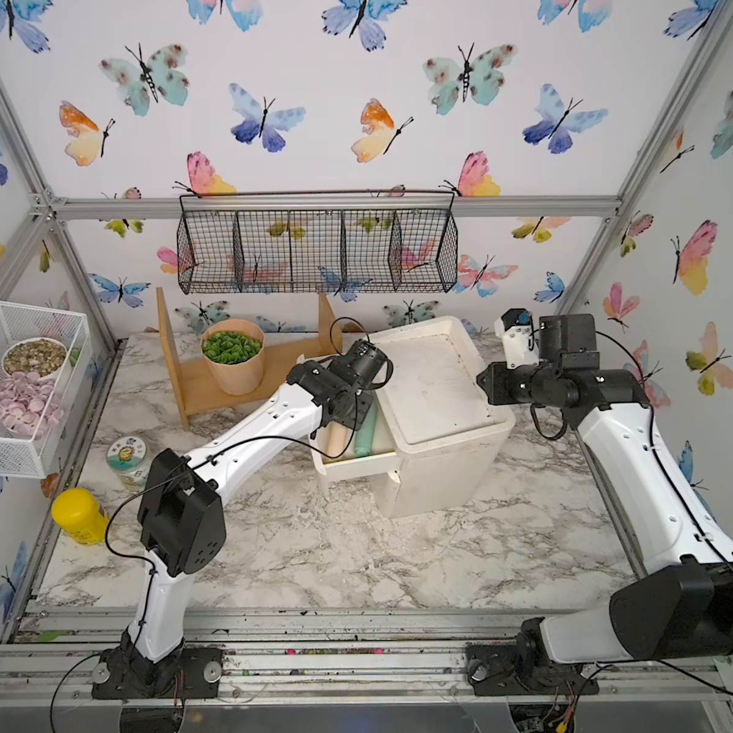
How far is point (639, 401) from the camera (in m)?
0.52
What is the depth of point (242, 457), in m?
0.52
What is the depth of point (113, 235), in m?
1.02
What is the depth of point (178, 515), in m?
0.53
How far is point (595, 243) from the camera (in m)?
1.02
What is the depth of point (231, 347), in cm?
94.0
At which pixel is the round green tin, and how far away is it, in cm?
(126, 452), 92.4 cm
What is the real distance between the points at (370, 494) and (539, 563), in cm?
33.8
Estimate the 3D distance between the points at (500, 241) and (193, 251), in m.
0.69
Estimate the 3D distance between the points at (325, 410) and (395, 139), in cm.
59.2
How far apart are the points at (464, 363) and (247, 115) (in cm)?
60.9
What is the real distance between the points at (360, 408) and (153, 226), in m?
0.63
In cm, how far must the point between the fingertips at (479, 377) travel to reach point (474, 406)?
5.4
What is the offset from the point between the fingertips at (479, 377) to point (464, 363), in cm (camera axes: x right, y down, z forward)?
-1.0, -2.8, 4.8
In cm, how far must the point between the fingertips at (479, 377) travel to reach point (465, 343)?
7.8
